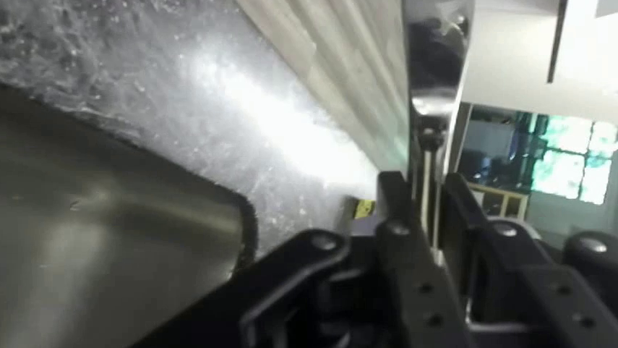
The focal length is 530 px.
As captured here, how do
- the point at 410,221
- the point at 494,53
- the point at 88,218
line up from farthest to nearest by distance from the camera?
1. the point at 494,53
2. the point at 88,218
3. the point at 410,221

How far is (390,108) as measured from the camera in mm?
3465

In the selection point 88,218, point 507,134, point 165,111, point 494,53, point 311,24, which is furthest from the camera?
point 507,134

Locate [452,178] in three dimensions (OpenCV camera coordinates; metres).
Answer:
(0.044, 0.001, 0.162)

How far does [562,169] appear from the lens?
5286 millimetres

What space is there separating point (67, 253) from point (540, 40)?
13.197 feet

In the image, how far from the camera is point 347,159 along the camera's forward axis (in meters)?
0.444

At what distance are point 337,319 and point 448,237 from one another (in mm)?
48

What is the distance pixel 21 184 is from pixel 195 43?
0.164m

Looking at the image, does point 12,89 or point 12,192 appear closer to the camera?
point 12,89

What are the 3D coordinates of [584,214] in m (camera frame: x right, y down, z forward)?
(2.784, 0.407, 5.284)

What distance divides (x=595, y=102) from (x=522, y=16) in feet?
4.692

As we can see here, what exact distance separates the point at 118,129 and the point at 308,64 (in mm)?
2009

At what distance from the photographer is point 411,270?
0.341ft

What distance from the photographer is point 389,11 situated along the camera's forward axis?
9.623ft

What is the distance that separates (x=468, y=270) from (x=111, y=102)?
13.1 centimetres

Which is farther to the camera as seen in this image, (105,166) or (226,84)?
(105,166)

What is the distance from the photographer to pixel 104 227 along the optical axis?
370mm

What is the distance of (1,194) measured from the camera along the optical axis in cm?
31.0

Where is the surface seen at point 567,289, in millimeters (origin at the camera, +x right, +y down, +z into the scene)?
(48, 21, 97)

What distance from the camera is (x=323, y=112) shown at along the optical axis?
1.214 ft

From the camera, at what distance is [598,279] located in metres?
0.114
